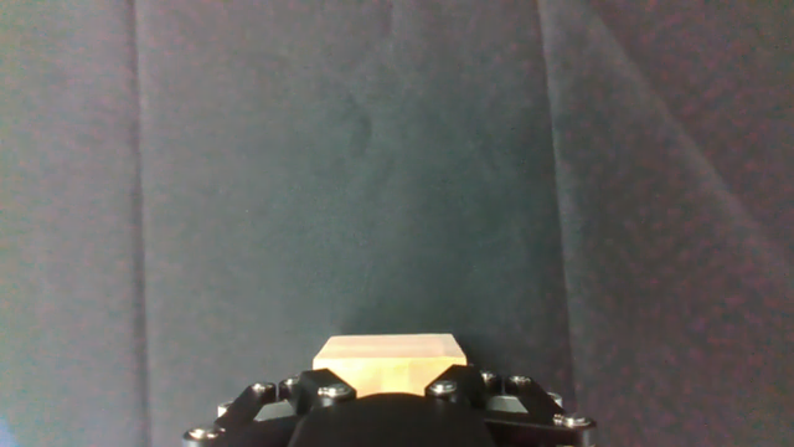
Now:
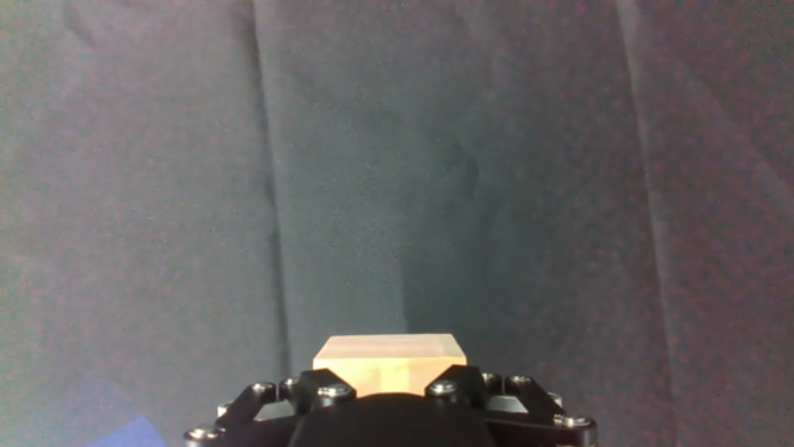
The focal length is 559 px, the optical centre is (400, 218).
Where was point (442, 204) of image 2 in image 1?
[328, 163]
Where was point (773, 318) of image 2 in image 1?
[690, 308]
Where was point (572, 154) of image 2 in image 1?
[475, 115]
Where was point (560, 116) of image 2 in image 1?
[464, 73]
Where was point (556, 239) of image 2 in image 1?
[453, 208]
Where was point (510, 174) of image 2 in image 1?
[406, 134]
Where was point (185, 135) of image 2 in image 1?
[45, 72]
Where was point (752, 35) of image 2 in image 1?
out of view
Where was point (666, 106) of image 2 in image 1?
[581, 68]
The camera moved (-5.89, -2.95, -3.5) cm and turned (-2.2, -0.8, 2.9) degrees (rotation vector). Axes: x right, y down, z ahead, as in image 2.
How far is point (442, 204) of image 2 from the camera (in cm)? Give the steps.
Match in image 1: (328, 163)
Lens distortion: small
With the camera's turn undone = (328, 163) rotated by (2.2, 0.8, -2.9) degrees = (332, 145)
Shift in x = 332 - 442 = -110 px
Pixels from centre = 332 - 400 = -68 px
Depth = (focal length * move right - pixels from centre * move ahead) / shift = (559 * (-5.89) - (-68) * (-3.5)) / (-110) = (-3292.51 - 238) / (-110) = -3530.51 / (-110) = 32.1 cm
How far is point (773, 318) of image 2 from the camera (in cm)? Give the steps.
Match in image 1: (690, 308)
Lens distortion: small
With the camera's turn undone = (690, 308) rotated by (2.2, 0.8, -2.9) degrees = (702, 272)
Shift in x = 702 - 773 = -71 px
Pixels from centre = 702 - 400 = 302 px
Depth = (focal length * move right - pixels from centre * move ahead) / shift = (559 * (-5.89) - 302 * (-3.5)) / (-71) = (-3292.51 - (-1057)) / (-71) = -2235.51 / (-71) = 31.5 cm
